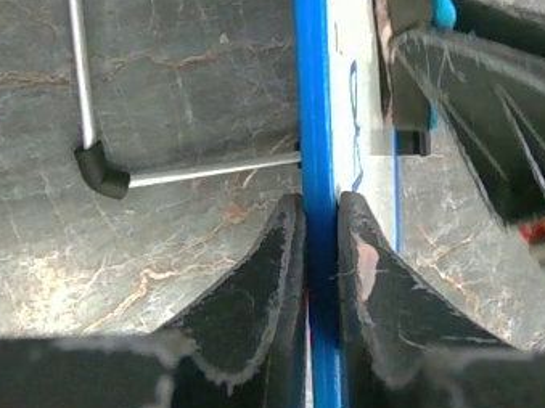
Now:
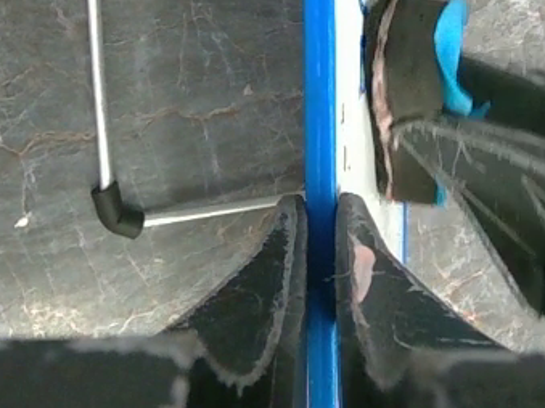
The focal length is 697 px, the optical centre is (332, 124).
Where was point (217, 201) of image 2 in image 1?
[198, 159]
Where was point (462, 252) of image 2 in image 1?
[449, 218]
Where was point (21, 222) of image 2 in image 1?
out of view
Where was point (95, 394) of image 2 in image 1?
on the gripper
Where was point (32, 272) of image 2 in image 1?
out of view
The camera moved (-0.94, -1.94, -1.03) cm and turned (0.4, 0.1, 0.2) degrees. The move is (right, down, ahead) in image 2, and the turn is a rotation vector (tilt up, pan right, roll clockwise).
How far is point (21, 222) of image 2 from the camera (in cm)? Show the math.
In image 1: out of view, so can't triangulate
Estimated depth ≈ 25.3 cm
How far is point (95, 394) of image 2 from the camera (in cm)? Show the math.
In image 1: it moves with the camera, so can't triangulate
Estimated depth ≈ 3.3 cm
